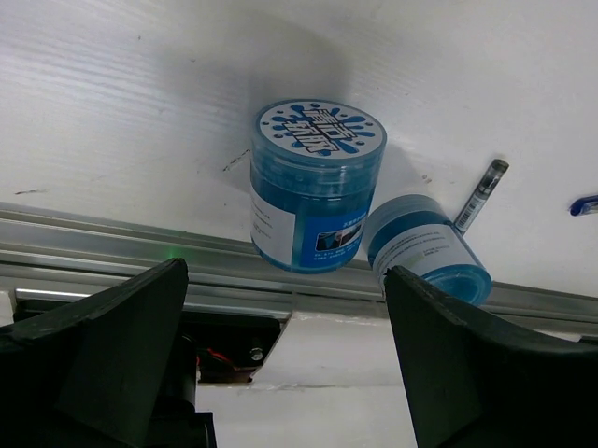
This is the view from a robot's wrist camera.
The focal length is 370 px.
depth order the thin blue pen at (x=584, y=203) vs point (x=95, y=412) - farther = The thin blue pen at (x=584, y=203).
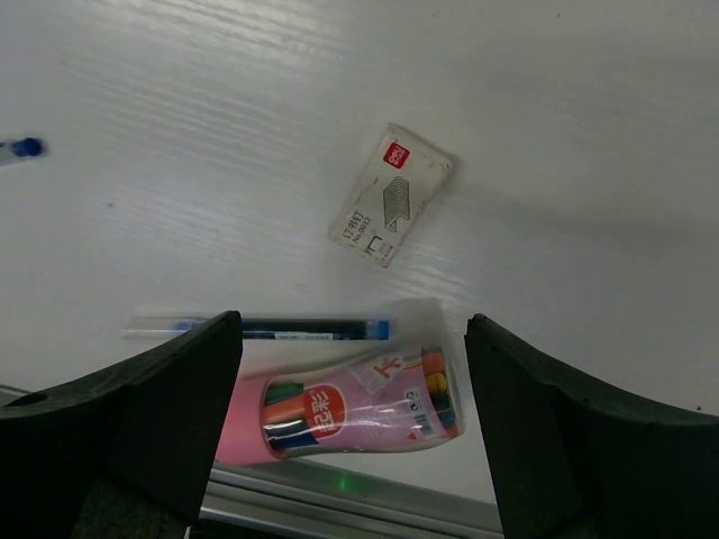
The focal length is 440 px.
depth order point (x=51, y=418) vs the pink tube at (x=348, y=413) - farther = The pink tube at (x=348, y=413).
